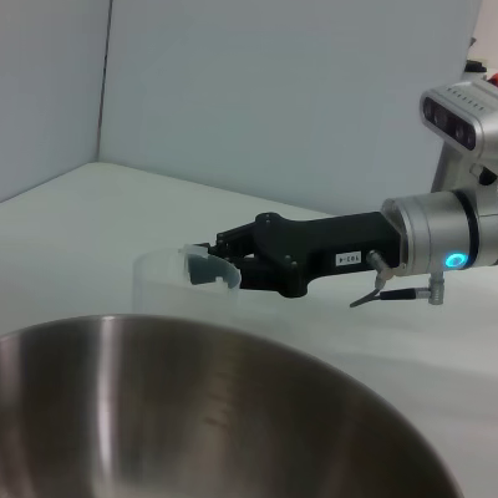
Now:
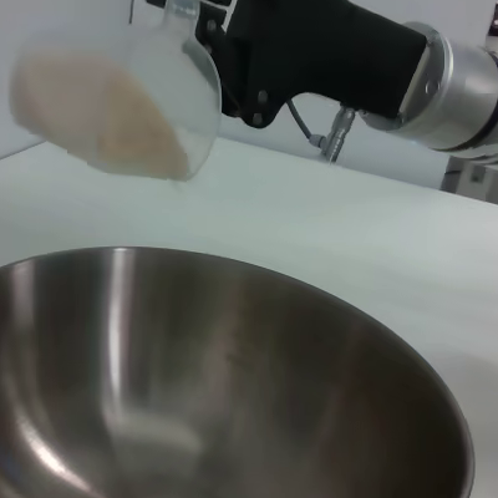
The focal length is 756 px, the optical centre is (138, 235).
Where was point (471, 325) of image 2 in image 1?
[463, 375]
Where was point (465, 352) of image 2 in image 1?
[459, 406]
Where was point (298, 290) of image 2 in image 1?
[291, 355]
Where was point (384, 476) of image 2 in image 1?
out of view
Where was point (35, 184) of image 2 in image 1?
[16, 238]
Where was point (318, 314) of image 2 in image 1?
[313, 380]
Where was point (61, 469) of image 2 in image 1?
out of view
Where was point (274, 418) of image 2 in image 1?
[272, 491]
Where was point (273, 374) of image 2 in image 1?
[269, 443]
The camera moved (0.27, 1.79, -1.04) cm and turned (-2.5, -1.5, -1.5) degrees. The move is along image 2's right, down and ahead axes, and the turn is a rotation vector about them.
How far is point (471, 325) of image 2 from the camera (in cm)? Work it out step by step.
Same point in image 1: (463, 375)
Lens distortion: small
With the camera's turn undone = (463, 375) rotated by (2.5, 1.5, 1.5) degrees = (481, 351)
Parallax in y = 351 - 325 = 26 px
Pixels from centre = 351 - 235 = 116 px
Depth = (focal length * move down - pixels from centre * move ahead) / parallax = (756 * 1.79 - 116 * (-1.04)) / 26 = (1353.24 - (-120.64)) / 26 = 1473.88 / 26 = 56.7 cm
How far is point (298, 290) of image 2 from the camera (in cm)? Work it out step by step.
Same point in image 1: (291, 355)
Lens distortion: small
With the camera's turn undone = (291, 355) rotated by (2.5, 1.5, 1.5) degrees = (308, 326)
Parallax in y = 326 - 290 = 36 px
Pixels from centre = 326 - 235 = 91 px
Depth = (focal length * move down - pixels from centre * move ahead) / parallax = (756 * 1.79 - 91 * (-1.04)) / 36 = (1353.24 - (-94.64)) / 36 = 1447.88 / 36 = 40.2 cm
